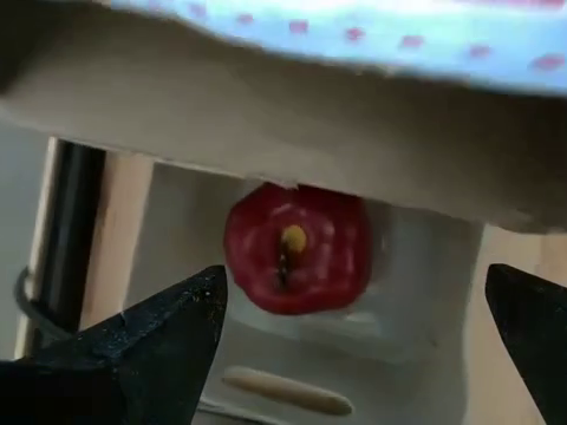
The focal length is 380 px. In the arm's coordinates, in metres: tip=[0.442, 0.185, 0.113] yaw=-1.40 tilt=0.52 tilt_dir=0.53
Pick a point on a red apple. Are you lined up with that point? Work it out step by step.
Red apple: at (297, 247)
Going straight down, the gripper lands at: (370, 278)
Gap right in the picture ≈ -0.027 m
Gap up in the picture ≈ 0.012 m
Picture right, in the arm's axes = (cos(yaw), sin(yaw)) = (cos(-1.40), sin(-1.40)) = (0.170, -0.985)
Picture up, in the arm's axes = (-sin(yaw), cos(yaw)) = (0.985, 0.170)
Move = gap right × picture right + gap up × picture up = -0.027 × (0.170, -0.985) + 0.012 × (0.985, 0.170) = (0.007, 0.029) m
Target = tip + move = (0.442, 0.185) + (0.007, 0.029) = (0.449, 0.214) m
Length of the move = √(0.007² + 0.029²) = 0.030 m
Lined up (within 0.02 m)? 0.030 ≥ 0.02, so no
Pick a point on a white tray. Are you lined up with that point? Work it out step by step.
White tray: at (414, 283)
Going straight down, the gripper lands at: (370, 278)
Gap right in the picture ≈ 0.019 m
Gap up in the picture ≈ -0.004 m
Picture right, in the arm's axes = (cos(yaw), sin(yaw)) = (cos(-1.40), sin(-1.40)) = (0.170, -0.985)
Picture up, in the arm's axes = (-sin(yaw), cos(yaw)) = (0.985, 0.170)
Move = gap right × picture right + gap up × picture up = 0.019 × (0.170, -0.985) + (-0.004) × (0.985, 0.170) = (-0.001, -0.019) m
Target = tip + move = (0.442, 0.185) + (-0.001, -0.019) = (0.441, 0.166) m
Length of the move = √((-0.001)² + (-0.019)²) = 0.019 m
Lined up (within 0.02 m)? 0.019 < 0.02, so yes
